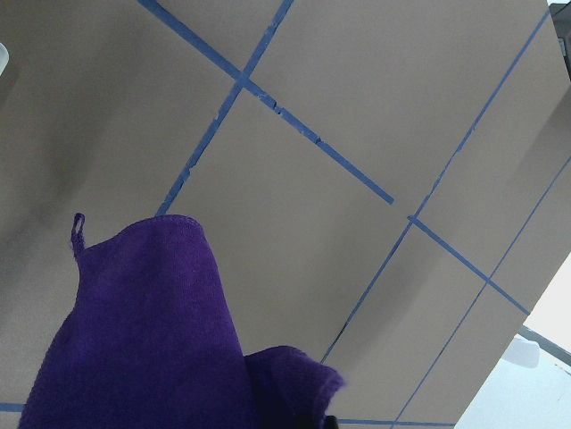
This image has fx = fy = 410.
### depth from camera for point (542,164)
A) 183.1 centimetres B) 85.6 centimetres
B

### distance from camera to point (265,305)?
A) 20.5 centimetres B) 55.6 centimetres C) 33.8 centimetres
B

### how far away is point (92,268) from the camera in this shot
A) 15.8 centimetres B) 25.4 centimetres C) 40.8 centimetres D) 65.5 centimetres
B

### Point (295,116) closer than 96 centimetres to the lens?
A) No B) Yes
B

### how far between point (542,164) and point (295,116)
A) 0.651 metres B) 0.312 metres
A

